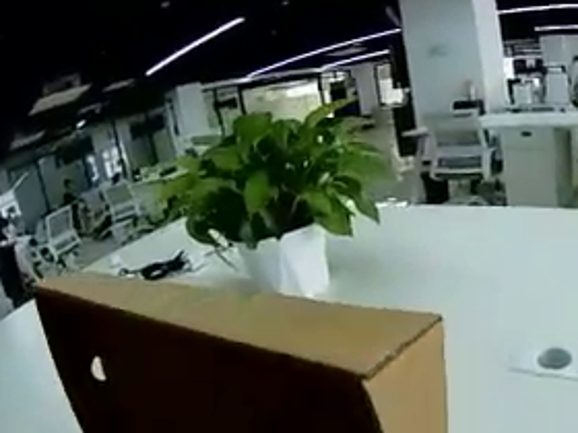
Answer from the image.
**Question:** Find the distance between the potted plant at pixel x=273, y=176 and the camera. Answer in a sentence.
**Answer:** Seen from the camera, the potted plant at pixel x=273, y=176 lies at a depth of 67 centimetres.

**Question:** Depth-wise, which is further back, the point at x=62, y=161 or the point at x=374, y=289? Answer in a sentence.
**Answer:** Of the point at x=62, y=161 and the point at x=374, y=289, the more remote from the camera is the point at x=62, y=161.

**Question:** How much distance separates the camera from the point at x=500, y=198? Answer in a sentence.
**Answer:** From the look of it, the point at x=500, y=198 is 317 centimetres from the camera.

